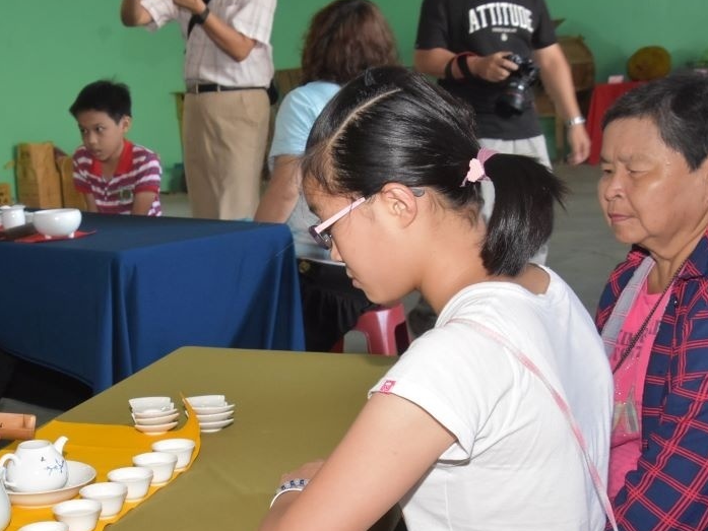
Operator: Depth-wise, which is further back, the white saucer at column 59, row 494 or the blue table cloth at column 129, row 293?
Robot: blue table cloth
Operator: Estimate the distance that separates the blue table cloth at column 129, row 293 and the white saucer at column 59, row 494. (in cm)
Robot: 159.7
